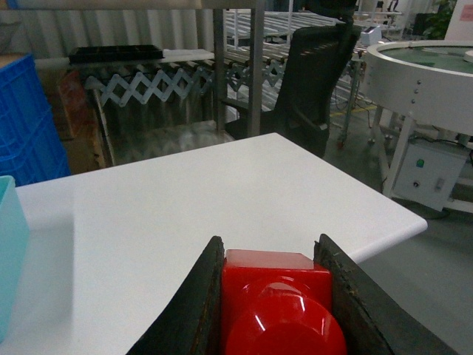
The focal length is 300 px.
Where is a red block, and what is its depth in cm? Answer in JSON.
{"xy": [278, 299], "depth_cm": 7.0}
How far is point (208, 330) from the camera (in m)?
0.073
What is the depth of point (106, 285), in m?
0.421
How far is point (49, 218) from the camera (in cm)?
54.3
